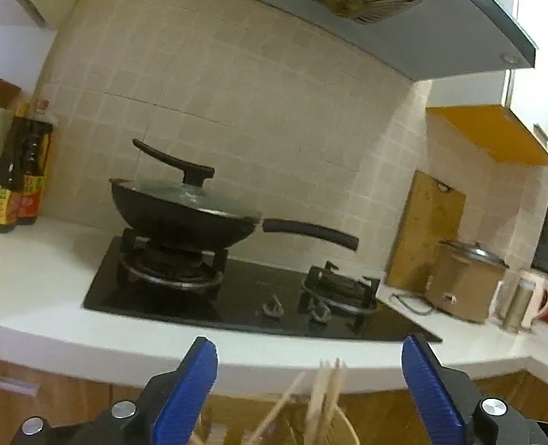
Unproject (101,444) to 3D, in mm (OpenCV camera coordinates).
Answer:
(-45, 53, 62)

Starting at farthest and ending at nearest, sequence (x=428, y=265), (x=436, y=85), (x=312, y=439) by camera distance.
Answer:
(x=428, y=265) > (x=436, y=85) > (x=312, y=439)

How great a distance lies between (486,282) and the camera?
92.0 cm

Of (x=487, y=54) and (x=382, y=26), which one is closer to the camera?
(x=487, y=54)

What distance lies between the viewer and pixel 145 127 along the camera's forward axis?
2.794ft

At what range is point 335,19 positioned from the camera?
88.3 cm

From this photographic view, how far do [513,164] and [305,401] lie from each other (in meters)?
1.50

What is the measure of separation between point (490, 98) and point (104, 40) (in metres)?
1.16

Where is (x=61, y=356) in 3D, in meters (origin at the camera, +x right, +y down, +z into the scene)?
(-0.256, 0.148, 0.319)

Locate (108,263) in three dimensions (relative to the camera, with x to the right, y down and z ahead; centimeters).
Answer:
(-32.1, 7.0, 59.3)

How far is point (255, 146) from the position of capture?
3.173 feet

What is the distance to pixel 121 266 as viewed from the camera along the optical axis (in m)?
0.60

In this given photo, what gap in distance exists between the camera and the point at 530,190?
3.883ft

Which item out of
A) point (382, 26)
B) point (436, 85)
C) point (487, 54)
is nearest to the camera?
point (487, 54)

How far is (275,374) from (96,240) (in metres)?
0.56

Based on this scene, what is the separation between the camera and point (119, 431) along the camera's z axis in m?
0.07

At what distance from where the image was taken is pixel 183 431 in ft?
0.28

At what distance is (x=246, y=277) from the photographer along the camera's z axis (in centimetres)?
77.5

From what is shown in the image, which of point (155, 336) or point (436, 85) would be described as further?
point (436, 85)

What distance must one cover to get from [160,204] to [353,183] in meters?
0.74

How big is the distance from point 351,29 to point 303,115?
324 mm

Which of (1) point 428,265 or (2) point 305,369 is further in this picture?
(1) point 428,265

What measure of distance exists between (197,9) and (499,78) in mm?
943
